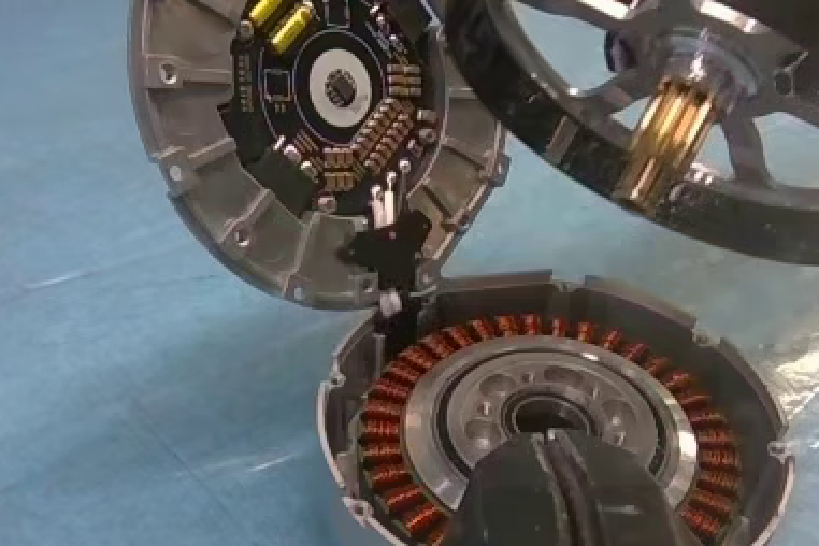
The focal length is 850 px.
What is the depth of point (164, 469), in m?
0.194
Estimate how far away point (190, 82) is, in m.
0.158
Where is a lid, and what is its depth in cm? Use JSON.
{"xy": [323, 142], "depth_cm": 18.4}
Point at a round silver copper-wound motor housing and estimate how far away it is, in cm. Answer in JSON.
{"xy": [519, 355], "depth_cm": 18.6}
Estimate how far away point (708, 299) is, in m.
0.266
